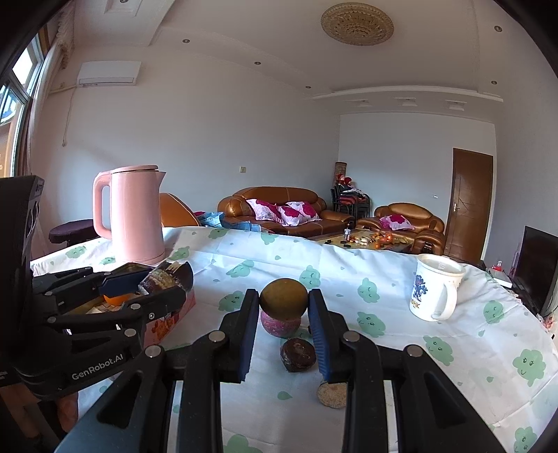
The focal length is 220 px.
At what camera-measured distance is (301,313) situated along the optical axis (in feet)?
0.376

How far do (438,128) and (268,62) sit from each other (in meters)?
3.325

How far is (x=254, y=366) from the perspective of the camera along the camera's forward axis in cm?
20.5

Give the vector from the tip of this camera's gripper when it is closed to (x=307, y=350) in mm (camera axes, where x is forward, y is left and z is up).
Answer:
(79, -27, -83)

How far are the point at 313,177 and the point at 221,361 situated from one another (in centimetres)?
428.4

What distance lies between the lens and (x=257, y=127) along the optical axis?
2986 millimetres

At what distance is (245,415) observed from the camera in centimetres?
14.1

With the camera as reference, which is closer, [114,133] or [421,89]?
[114,133]

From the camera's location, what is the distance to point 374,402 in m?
0.043

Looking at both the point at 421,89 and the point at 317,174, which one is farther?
the point at 317,174

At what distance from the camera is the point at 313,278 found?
1.408ft

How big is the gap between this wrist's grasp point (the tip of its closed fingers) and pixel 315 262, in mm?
329

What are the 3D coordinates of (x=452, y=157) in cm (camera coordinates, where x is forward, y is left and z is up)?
(283.2, -318.6, 154.1)

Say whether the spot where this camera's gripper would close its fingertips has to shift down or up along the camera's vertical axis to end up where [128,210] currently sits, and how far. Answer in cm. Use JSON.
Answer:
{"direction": "up", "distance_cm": 10.0}

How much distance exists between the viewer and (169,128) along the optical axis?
6.870ft

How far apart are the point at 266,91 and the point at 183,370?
3.761 m

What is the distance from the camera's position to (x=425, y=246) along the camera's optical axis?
2620mm

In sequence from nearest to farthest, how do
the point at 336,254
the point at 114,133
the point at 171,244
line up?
the point at 336,254 < the point at 171,244 < the point at 114,133

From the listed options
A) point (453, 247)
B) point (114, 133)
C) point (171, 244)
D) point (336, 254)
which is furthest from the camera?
point (453, 247)

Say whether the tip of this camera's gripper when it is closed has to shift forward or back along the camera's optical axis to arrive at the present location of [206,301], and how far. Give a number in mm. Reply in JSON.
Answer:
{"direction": "forward", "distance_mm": 194}

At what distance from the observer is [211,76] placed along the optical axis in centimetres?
221.3

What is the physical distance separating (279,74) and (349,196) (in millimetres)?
2625

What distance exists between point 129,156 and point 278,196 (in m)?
2.183

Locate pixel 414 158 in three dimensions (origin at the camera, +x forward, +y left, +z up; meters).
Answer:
(3.372, -2.587, 1.585)

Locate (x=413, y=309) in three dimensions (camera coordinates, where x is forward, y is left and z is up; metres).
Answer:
(0.310, -0.232, -0.121)

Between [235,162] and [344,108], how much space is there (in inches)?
114.47

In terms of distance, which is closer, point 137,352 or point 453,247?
point 137,352
